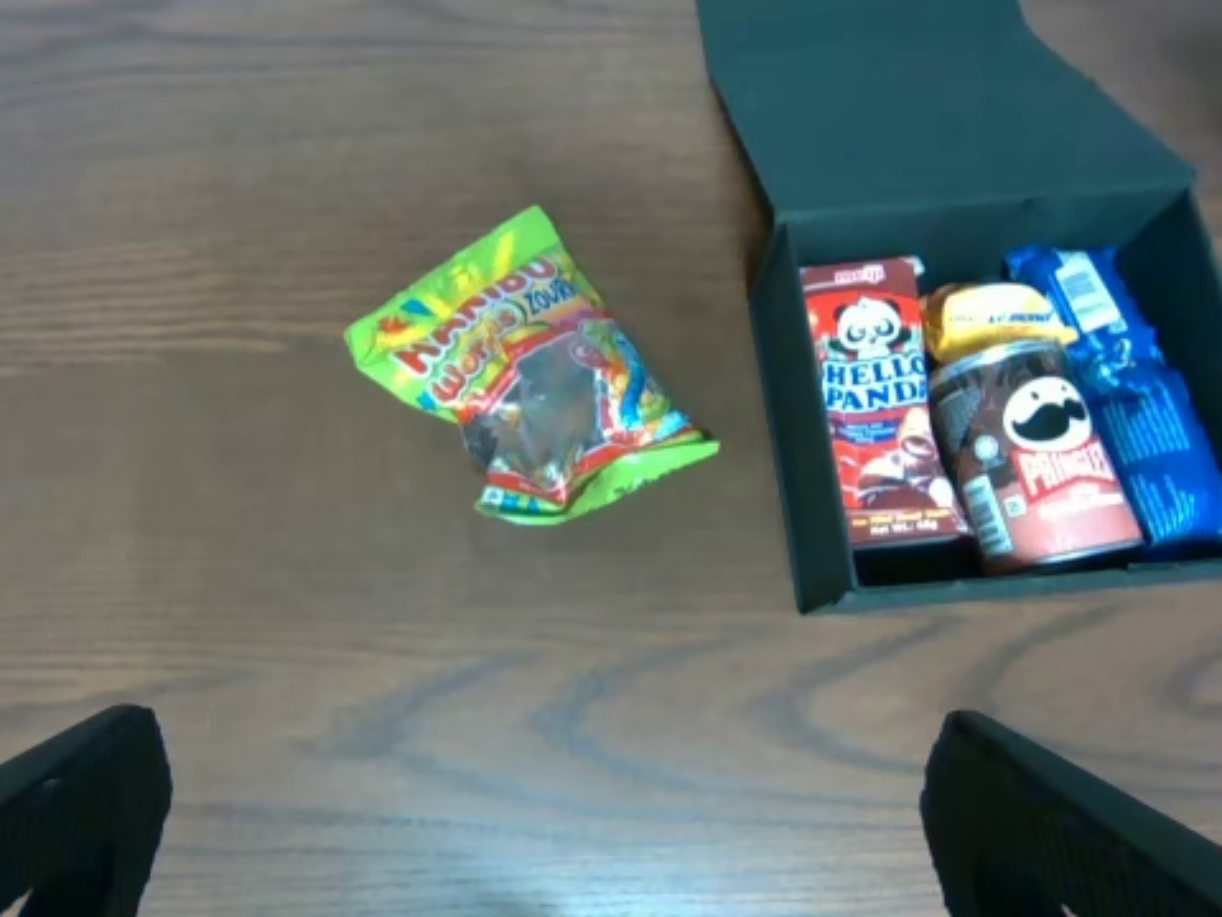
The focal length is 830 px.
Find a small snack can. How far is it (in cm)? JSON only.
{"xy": [1045, 497], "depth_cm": 36.1}
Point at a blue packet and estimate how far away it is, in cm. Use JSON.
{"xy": [1134, 390], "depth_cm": 38.9}
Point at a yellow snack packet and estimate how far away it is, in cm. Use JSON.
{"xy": [981, 317], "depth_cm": 39.8}
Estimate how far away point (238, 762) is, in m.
0.417
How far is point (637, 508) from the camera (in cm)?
44.1
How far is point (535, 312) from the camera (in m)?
0.436
